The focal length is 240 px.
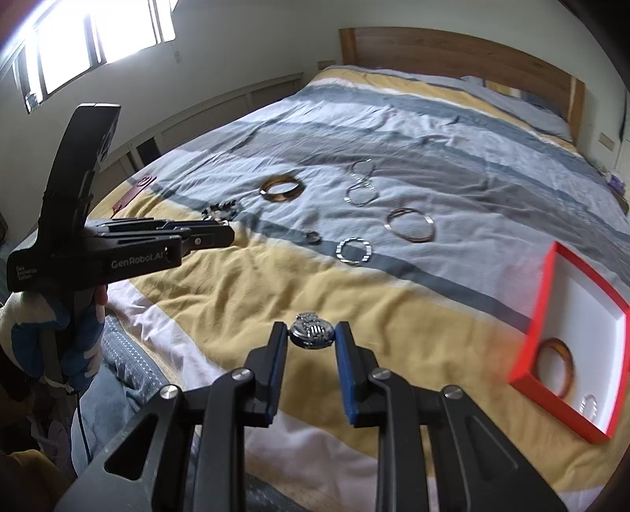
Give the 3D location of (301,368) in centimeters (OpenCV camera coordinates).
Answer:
(-0.9, 8.8, 19.2)

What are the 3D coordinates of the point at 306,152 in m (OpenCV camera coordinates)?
(-0.013, -0.251, 0.498)

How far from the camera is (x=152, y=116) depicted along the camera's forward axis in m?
0.95

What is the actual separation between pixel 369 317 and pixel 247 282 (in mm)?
142

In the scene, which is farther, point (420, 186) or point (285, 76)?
point (285, 76)

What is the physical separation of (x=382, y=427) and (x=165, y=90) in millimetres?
1616

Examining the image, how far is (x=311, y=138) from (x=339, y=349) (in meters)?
0.58

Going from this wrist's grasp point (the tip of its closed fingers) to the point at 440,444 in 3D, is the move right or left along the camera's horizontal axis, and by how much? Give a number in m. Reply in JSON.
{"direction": "right", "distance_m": 0.039}

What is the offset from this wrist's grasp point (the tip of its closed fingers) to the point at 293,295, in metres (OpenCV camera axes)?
(-0.021, -0.003, 0.129)

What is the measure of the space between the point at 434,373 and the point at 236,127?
2.978ft

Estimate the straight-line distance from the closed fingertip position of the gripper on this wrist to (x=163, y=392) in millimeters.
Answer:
85

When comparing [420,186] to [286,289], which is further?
[420,186]

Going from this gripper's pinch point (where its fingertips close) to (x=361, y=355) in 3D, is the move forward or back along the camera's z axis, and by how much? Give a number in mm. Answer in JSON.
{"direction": "back", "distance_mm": 34}

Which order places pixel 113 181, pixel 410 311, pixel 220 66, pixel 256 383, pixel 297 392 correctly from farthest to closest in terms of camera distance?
pixel 220 66 > pixel 113 181 > pixel 410 311 > pixel 297 392 > pixel 256 383

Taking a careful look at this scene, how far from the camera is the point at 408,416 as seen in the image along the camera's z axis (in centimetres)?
5.8

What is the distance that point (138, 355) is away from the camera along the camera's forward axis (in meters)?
0.21

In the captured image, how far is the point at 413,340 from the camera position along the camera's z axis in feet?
0.67

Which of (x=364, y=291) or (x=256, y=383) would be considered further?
(x=364, y=291)

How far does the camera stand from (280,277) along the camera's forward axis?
0.906ft

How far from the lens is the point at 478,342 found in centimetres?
18.9

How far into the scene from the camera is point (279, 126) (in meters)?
0.67

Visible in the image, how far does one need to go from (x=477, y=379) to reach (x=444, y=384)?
0.120 feet

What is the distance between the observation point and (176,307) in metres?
0.27

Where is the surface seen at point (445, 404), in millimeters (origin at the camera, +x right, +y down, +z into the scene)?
(44, 46, 61)

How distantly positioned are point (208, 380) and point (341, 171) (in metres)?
0.39

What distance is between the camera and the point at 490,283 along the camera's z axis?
0.754 ft

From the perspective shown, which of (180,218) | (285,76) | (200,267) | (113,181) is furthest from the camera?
(285,76)
